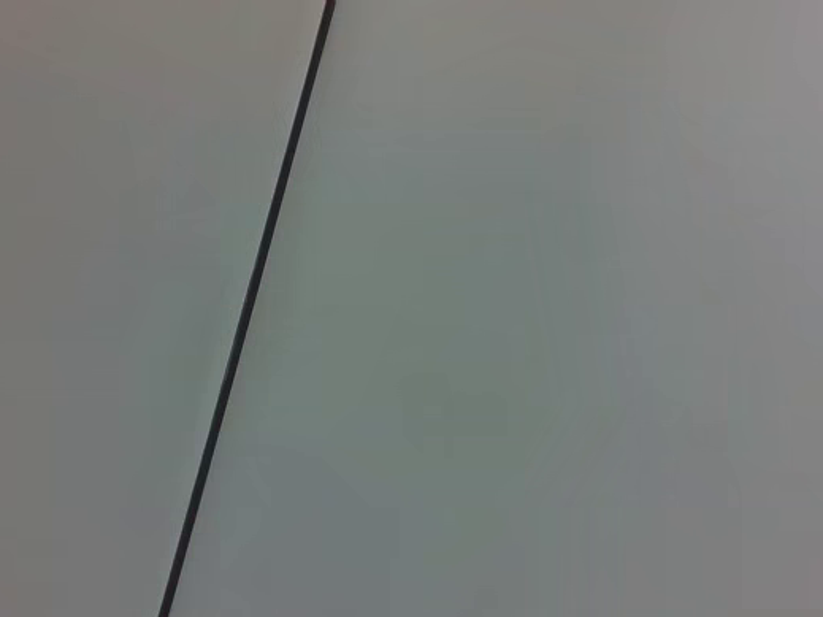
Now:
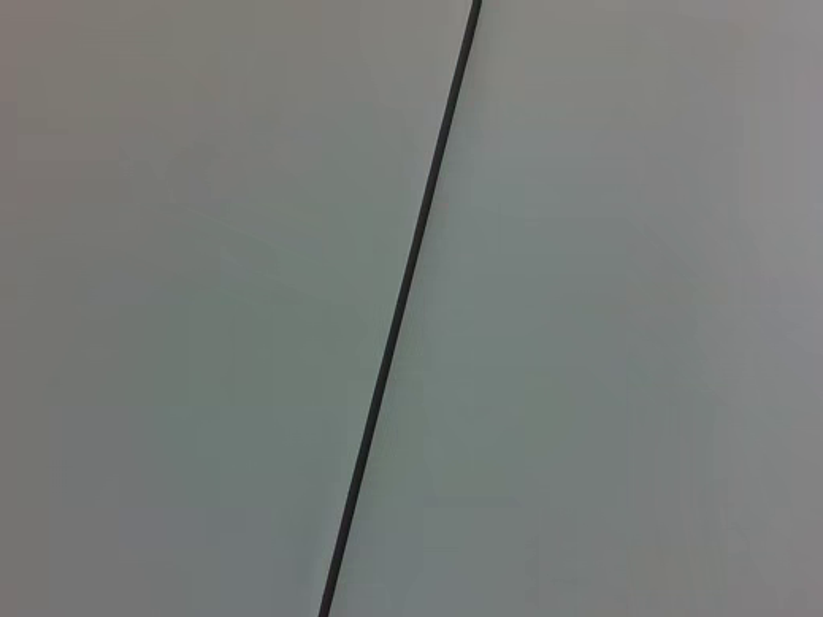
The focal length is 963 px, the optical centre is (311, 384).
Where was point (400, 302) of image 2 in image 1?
[296, 122]
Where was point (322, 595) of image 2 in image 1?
[212, 416]
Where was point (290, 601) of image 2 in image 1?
[180, 422]
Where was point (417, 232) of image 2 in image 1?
[315, 48]
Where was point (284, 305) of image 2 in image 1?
[174, 120]
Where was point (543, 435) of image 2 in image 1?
[436, 259]
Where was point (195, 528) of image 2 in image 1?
[81, 348]
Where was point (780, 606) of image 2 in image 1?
[658, 424]
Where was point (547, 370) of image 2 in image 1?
[443, 193]
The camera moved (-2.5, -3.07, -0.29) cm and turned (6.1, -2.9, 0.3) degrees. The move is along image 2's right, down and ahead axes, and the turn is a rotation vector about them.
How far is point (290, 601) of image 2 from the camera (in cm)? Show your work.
In image 1: (180, 422)
Lens distortion: small
Without the rotation = (180, 422) rotated by (-6.1, 2.9, -0.3) degrees = (229, 526)
Parallax in y = 526 − 601 = -75 px
Pixels from centre = 526 − 384 = 142 px
Depth = (focal length × move down − pixels from centre × move ahead) / parallax = (963 × (-3.07) − 142 × (-0.29)) / (-75) = (-2956.41 − (-41.18)) / (-75) = -2915.23 / (-75) = 38.9 cm
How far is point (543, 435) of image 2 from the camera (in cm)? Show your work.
In image 1: (436, 259)
Lens distortion: small
Without the rotation = (436, 259) rotated by (-6.1, 2.9, -0.3) degrees = (484, 361)
Parallax in y = 361 − 435 = -74 px
Pixels from centre = 361 − 384 = -23 px
Depth = (focal length × move down − pixels from centre × move ahead) / parallax = (963 × (-3.07) − (-23) × (-0.29)) / (-74) = (-2956.41 − 6.67) / (-74) = -2963.08 / (-74) = 40.0 cm
